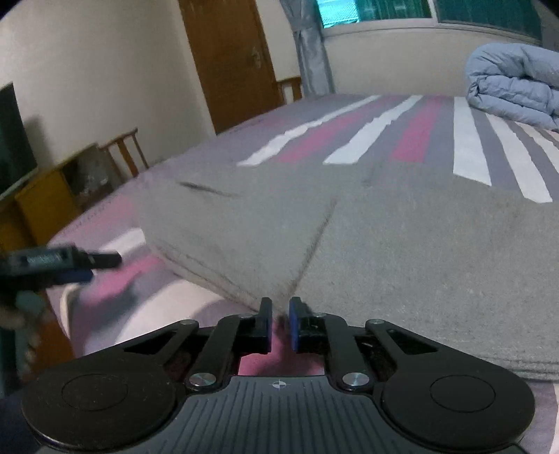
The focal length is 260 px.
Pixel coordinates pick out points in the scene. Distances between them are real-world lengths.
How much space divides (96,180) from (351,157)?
5.301 feet

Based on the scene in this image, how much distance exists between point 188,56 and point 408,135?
2319 millimetres

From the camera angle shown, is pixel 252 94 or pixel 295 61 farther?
pixel 252 94

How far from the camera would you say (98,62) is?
4.022 feet

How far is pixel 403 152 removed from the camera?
355 mm

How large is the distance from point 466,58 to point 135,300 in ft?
6.00

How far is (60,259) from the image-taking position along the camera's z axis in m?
0.16

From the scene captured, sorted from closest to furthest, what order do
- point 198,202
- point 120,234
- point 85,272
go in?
point 85,272
point 198,202
point 120,234

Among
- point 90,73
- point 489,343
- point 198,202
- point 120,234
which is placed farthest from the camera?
point 90,73

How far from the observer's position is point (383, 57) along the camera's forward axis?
1.24 m

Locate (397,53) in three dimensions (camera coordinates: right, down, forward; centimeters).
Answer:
(70.5, -115.8, 117.9)

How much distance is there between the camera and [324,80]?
4.768 feet

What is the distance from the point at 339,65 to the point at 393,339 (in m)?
1.83

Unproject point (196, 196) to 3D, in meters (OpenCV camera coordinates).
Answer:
(-0.115, -0.060, 0.332)

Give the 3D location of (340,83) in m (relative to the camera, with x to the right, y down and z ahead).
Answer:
(0.392, -1.063, 1.497)

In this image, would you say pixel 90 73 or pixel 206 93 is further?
pixel 206 93

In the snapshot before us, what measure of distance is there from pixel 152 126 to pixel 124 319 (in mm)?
2137

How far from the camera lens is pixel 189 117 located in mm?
2069

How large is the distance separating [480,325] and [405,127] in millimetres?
476

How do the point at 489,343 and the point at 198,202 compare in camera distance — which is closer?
the point at 489,343

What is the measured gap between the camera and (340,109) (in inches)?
30.34

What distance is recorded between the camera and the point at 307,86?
59.45 inches

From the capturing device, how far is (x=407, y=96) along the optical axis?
892mm
